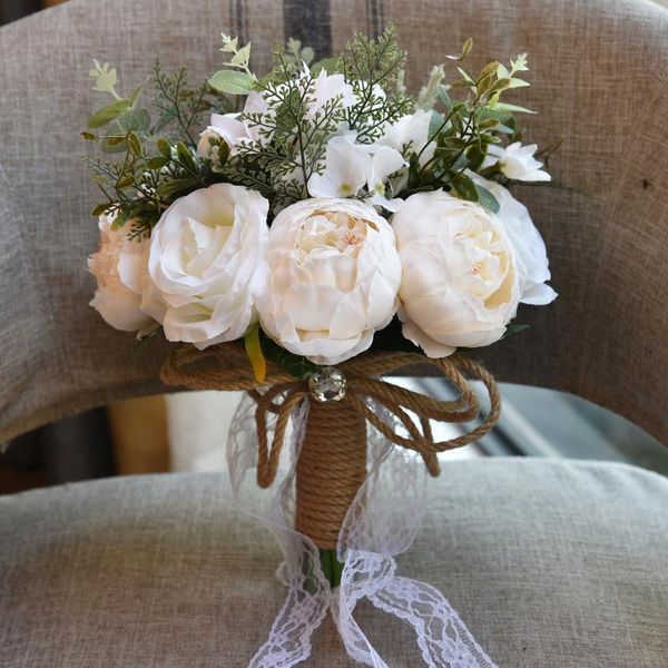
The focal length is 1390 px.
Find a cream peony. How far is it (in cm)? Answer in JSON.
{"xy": [452, 273], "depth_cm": 73.4}
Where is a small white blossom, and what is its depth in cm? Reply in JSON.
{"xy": [356, 170], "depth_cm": 74.9}
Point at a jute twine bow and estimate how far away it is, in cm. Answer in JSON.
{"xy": [337, 420], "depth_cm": 83.8}
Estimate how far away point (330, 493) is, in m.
0.857
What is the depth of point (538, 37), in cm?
89.7
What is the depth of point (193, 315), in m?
0.749
